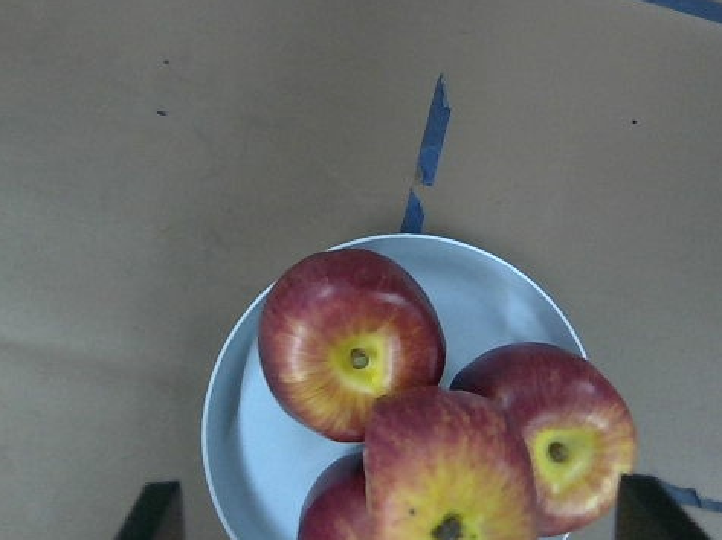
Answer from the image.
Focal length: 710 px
Need depth of the plate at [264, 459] from the camera. Tell me briefly.
Around 32.8 cm.
Sideways move to line up with the plate, please. Tell me briefly.
Just about 4.9 cm left.
